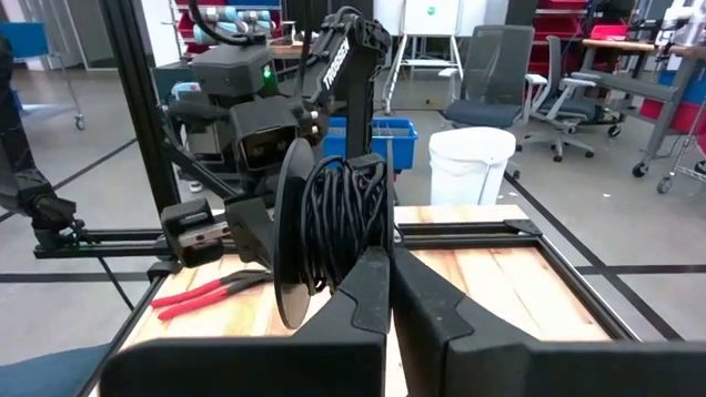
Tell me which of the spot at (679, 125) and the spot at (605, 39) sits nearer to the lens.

spot at (679, 125)

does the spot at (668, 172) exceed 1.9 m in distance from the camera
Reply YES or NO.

YES.

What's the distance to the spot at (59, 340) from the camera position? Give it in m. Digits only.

1.46

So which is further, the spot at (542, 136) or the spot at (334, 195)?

spot at (542, 136)

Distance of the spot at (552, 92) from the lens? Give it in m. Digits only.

3.26

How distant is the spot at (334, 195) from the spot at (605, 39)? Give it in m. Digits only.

4.38

